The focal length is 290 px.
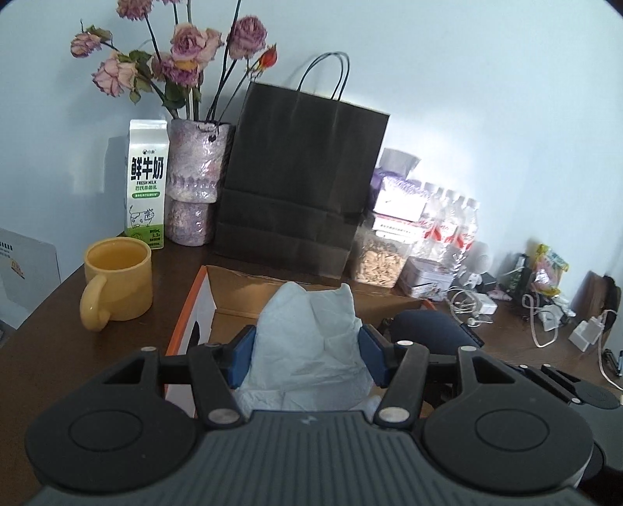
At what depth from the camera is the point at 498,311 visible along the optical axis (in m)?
0.615

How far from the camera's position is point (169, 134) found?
1.446 feet

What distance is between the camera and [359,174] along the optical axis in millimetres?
489

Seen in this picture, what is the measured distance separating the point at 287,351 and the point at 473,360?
0.087m

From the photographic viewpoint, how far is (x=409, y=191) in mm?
487

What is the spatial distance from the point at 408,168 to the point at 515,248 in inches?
19.58

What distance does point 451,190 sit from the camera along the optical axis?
600 mm

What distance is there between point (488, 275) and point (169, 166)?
32.13 inches

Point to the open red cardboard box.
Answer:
(241, 288)

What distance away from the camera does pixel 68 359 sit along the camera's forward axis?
0.747 ft

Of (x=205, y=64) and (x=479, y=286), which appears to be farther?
(x=479, y=286)

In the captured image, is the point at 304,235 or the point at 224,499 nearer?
the point at 224,499

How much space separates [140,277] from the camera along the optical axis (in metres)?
0.313

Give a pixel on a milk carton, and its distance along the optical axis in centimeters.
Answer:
(145, 187), 42.8 centimeters

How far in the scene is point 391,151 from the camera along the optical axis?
1.770 feet

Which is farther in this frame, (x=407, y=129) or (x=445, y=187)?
(x=445, y=187)

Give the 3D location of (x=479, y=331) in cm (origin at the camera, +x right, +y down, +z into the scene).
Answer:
(34.5, 14.6, 50.5)

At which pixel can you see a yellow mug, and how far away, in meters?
(116, 281), 0.284 meters

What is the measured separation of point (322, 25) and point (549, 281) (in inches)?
37.83

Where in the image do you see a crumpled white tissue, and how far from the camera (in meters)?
(309,343), 0.144 meters

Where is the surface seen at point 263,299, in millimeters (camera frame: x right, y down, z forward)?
(-61, 54, 384)
